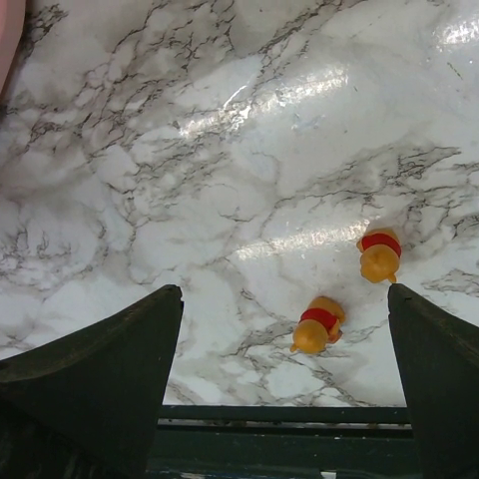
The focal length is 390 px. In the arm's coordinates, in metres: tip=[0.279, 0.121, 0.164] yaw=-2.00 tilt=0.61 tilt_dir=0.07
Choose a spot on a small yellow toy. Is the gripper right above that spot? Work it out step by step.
Small yellow toy: at (317, 329)
Where the gripper would land: (355, 201)
Gap right in the picture ≈ -0.018 m
Gap up in the picture ≈ -0.090 m
Picture right, in the arm's axes = (cos(yaw), sin(yaw)) = (cos(-2.00), sin(-2.00)) = (-0.416, -0.909)
Picture up, in the arm's axes = (-sin(yaw), cos(yaw)) = (0.909, -0.416)
Move = gap right · picture right + gap up · picture up = -0.018 · (-0.416, -0.909) + (-0.090) · (0.909, -0.416) = (-0.074, 0.054) m
Goal = tip + move = (0.279, 0.121) + (-0.074, 0.054) = (0.205, 0.175) m
Distance to move = √((-0.074)² + 0.054²) = 0.092 m
Lined up (within 0.02 m)? 0.092 ≥ 0.02, so no
